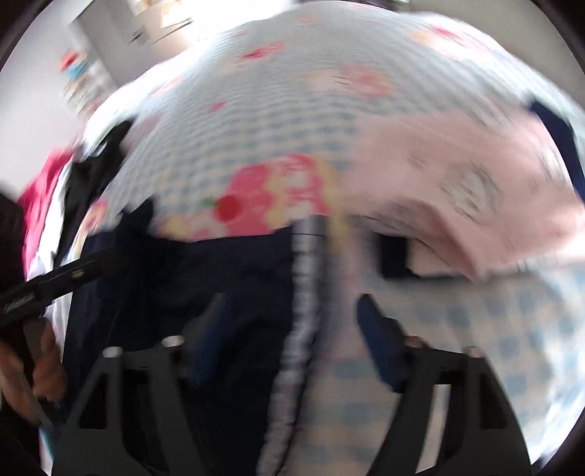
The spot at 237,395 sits 0.10 metres from the camera.
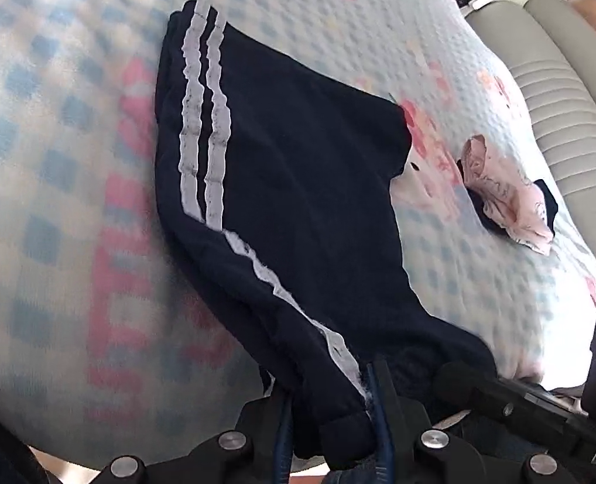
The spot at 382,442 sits 0.08 metres from the camera.
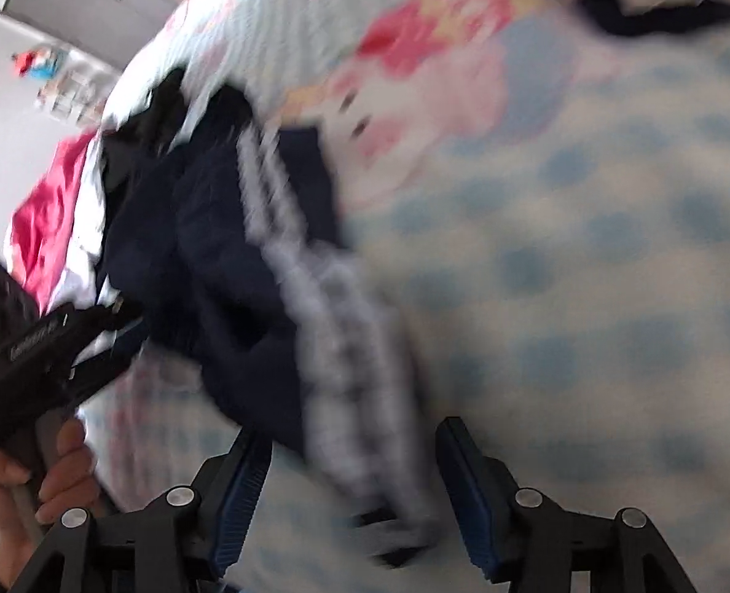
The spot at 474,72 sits 0.15 metres from the camera.
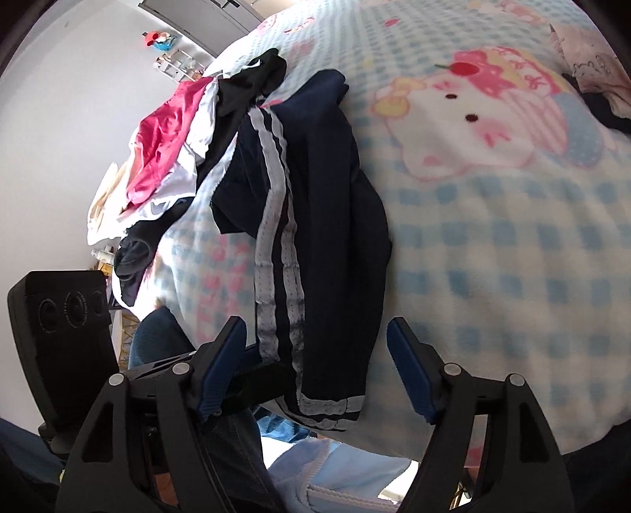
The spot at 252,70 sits 0.35 metres from the camera.
